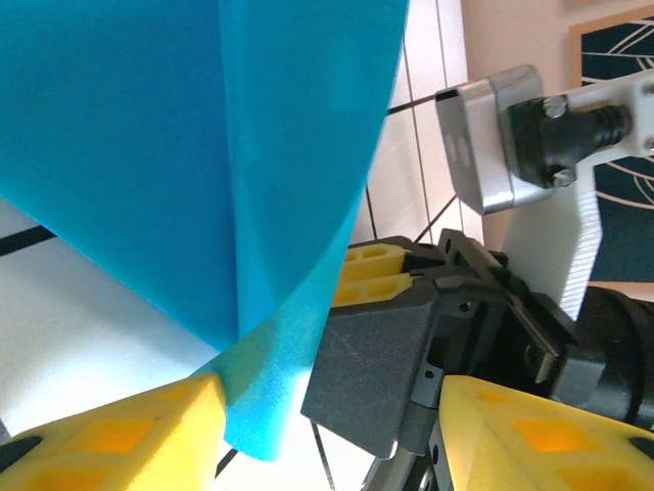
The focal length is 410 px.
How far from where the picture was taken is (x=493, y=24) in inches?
18.55

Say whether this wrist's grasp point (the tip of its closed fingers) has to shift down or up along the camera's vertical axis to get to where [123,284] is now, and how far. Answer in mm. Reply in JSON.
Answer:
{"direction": "up", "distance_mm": 23}

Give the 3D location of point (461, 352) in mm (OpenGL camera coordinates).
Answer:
(43, -33, -126)

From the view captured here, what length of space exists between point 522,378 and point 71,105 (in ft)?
0.468

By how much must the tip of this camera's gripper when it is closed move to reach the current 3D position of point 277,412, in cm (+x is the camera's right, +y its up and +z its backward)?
(-1.4, -0.8, -0.9)

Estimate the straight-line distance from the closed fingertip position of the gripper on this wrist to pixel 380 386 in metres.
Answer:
0.036

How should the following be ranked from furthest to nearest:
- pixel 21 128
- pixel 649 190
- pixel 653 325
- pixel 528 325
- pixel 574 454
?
pixel 649 190
pixel 653 325
pixel 528 325
pixel 21 128
pixel 574 454

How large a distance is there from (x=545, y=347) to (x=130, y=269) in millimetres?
117

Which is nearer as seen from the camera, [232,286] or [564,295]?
[564,295]

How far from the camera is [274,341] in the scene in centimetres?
9.7

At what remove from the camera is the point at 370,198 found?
9.92 inches

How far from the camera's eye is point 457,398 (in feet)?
0.273

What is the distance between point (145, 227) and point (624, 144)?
0.136 metres

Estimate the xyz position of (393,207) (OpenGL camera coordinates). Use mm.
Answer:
(48, 28, -281)

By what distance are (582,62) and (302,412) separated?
0.506 meters

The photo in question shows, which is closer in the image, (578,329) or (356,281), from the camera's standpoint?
(578,329)

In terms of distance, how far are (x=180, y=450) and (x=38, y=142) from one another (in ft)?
0.267

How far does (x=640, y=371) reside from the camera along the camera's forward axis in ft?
0.424

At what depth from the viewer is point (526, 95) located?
11.3 cm

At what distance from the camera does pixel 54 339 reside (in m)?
0.102

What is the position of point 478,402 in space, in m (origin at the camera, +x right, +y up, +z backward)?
(0.029, -0.029, -0.076)

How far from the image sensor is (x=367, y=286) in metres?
0.135

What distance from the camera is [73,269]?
0.348ft

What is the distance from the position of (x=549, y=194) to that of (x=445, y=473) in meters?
0.093

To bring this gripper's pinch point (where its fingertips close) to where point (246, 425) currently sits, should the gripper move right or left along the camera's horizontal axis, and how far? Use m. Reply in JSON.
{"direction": "left", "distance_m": 0.021}

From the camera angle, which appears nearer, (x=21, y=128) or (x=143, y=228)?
(x=21, y=128)

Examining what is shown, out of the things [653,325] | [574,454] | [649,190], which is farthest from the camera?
[649,190]
